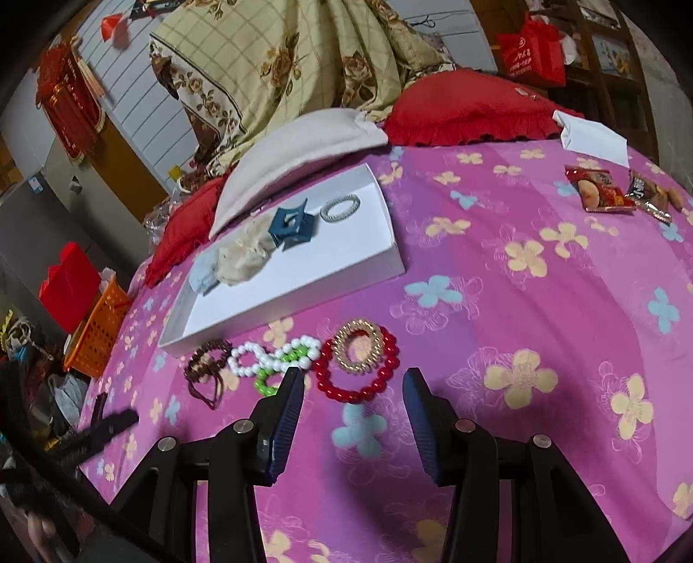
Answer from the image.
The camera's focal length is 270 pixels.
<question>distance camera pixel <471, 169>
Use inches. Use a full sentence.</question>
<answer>From the lens, pixel <471, 169> is about 11.2 in away.</answer>
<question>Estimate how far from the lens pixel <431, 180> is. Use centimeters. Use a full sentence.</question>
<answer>Relative to the camera, pixel <431, 180> sits at a depth of 28.4 cm.</answer>
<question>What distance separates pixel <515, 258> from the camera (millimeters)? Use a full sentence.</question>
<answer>Pixel <515, 258> is at a depth of 183 mm.</answer>
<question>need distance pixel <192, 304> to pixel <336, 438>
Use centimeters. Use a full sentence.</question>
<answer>The distance separating pixel <192, 304> and pixel <336, 438> is roughly 34.6 cm.</answer>
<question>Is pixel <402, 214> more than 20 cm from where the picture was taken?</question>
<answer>yes</answer>
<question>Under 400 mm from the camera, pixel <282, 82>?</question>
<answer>no</answer>
